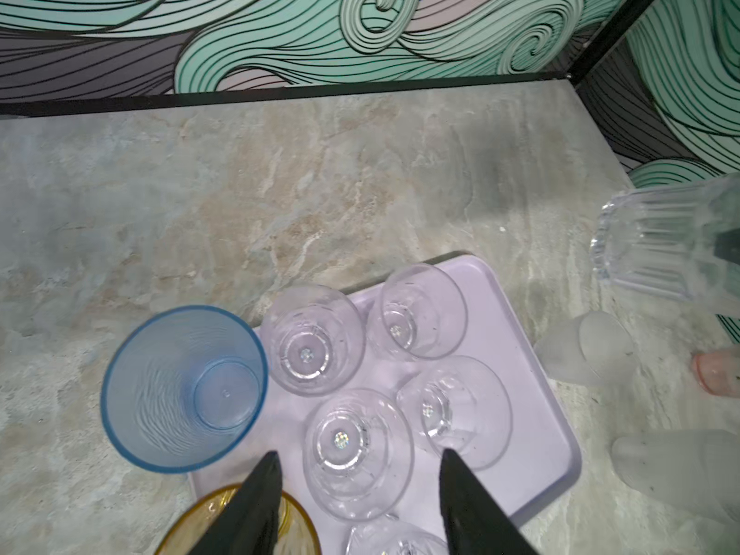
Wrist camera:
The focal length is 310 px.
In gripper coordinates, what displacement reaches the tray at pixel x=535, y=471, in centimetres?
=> 19.6 cm to the right, 23.9 cm down and 15.9 cm forward
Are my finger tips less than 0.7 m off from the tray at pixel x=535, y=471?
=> yep
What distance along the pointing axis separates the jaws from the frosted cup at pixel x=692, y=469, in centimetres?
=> about 12.2 cm
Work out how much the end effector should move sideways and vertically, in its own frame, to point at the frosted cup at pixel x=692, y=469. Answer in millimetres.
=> 311 mm to the right and 184 mm down
